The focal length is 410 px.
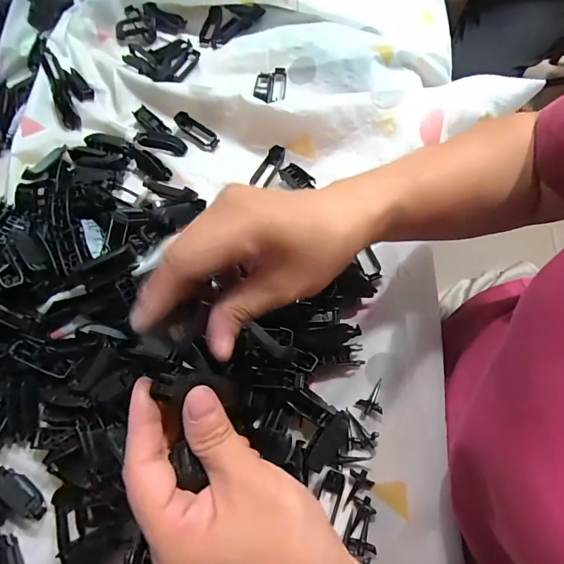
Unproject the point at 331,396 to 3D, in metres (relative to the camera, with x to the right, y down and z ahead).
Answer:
(0.042, 0.096, 0.342)

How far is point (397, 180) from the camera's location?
247 millimetres

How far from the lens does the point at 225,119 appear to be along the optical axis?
438 mm

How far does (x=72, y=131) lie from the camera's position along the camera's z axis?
45.1 centimetres

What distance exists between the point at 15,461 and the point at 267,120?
0.379m

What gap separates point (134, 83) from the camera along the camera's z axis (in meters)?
0.461

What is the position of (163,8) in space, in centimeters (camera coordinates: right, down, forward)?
(-14.6, -33.7, 50.1)

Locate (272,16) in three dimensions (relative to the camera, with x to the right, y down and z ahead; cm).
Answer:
(-1.1, -31.7, 48.5)

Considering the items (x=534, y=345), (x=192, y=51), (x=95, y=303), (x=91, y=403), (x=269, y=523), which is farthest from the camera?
(x=192, y=51)

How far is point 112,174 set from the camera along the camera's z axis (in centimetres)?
42.0

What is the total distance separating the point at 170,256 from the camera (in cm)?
17.8

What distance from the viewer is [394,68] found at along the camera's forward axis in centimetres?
45.4

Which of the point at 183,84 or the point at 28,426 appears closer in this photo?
the point at 28,426

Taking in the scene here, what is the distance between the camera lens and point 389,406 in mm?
337

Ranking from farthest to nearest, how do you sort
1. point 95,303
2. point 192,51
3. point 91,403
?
point 192,51 > point 95,303 > point 91,403

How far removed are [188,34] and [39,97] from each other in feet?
0.629

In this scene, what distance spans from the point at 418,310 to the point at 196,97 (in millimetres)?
316

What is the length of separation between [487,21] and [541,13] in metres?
0.084

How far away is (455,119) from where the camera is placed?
37.5cm

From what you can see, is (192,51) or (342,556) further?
(192,51)

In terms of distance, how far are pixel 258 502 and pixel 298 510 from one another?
21mm

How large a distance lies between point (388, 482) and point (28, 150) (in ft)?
1.547

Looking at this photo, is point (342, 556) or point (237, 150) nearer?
point (342, 556)
